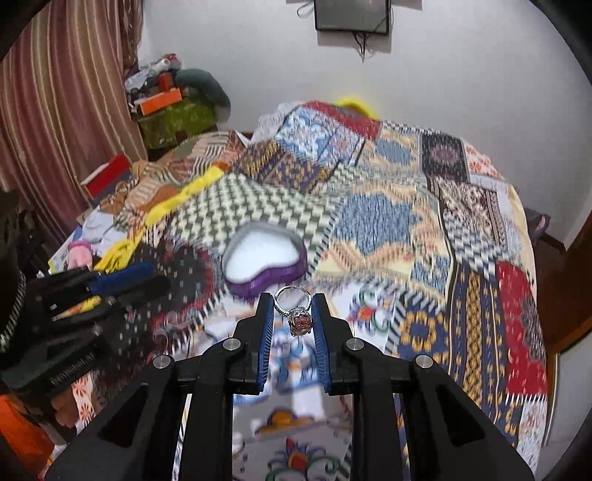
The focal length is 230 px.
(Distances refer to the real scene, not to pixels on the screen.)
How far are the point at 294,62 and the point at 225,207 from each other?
1.27m

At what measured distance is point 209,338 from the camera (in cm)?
21.2

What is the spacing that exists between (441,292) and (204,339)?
258 millimetres

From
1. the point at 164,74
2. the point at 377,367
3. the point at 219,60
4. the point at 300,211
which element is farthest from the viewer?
the point at 219,60

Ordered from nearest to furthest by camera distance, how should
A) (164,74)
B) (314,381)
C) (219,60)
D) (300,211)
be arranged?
1. (314,381)
2. (300,211)
3. (164,74)
4. (219,60)

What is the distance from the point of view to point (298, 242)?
0.27 m

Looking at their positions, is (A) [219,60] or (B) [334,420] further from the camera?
(A) [219,60]

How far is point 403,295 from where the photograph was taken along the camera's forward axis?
20.2 cm

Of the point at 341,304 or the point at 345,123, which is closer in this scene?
the point at 341,304

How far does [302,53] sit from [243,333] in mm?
1494

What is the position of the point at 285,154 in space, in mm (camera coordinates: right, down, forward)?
(-6, -209, 498)

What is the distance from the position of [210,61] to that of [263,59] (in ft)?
1.49

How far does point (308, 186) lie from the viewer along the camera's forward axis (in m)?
0.44

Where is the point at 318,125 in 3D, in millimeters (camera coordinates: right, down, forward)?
(78, -314, 542)

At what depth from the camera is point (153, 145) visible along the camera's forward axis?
1.41 m

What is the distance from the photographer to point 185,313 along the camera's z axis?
238 mm

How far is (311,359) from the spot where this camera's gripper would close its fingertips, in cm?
7.1

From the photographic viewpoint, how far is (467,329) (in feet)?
0.58

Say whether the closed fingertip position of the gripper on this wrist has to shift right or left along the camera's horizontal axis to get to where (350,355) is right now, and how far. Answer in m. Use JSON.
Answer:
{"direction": "right", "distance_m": 0.021}

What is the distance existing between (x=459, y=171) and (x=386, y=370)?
646 millimetres

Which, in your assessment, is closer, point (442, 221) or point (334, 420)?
point (334, 420)

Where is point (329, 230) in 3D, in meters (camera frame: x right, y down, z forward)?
(0.056, -0.020, 0.309)

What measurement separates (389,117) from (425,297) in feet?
4.26

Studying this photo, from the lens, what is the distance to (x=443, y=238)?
10.27 inches

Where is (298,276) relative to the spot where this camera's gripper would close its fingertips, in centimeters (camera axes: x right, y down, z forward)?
(1.0, 0.0, 13.8)

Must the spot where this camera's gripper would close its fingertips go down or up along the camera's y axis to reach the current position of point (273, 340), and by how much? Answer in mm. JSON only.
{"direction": "down", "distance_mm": 45}

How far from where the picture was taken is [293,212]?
0.34 m
